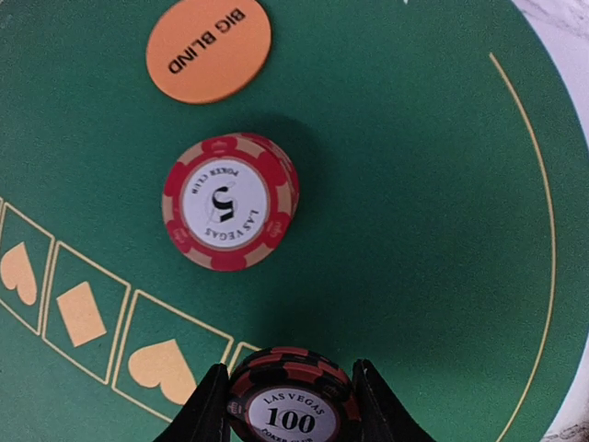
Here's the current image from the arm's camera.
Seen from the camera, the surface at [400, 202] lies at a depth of ten centimetres.
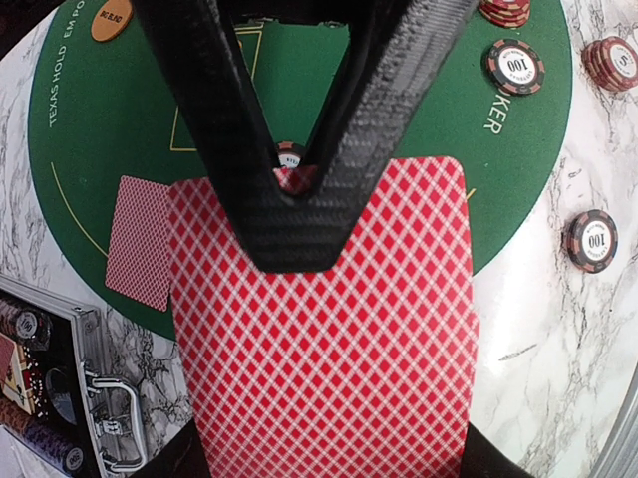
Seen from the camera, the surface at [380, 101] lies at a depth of five centimetres.
